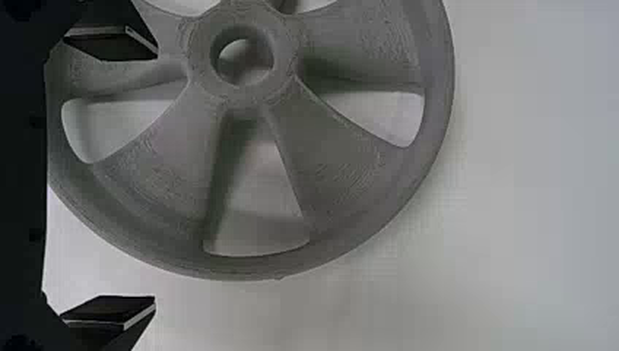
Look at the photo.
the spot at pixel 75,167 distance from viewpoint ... 21 centimeters.
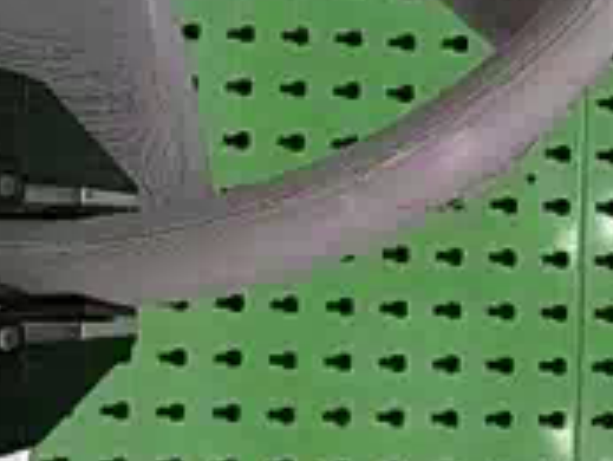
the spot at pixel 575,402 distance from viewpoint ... 63 centimeters.
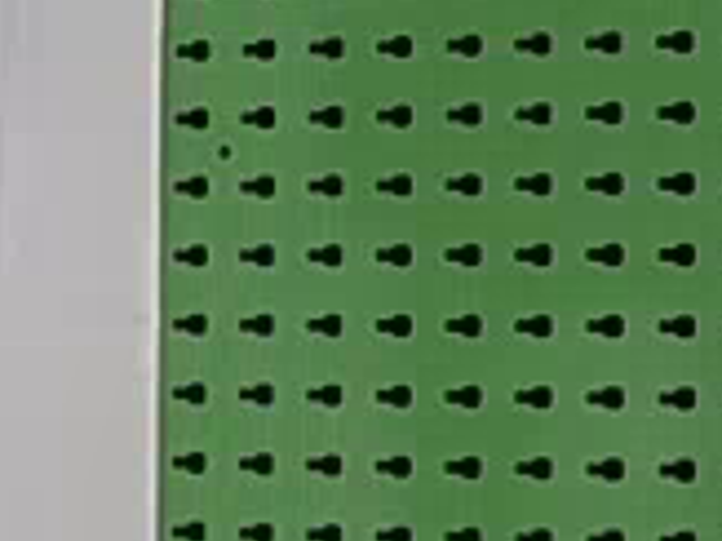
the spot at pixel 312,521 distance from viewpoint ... 66 centimeters.
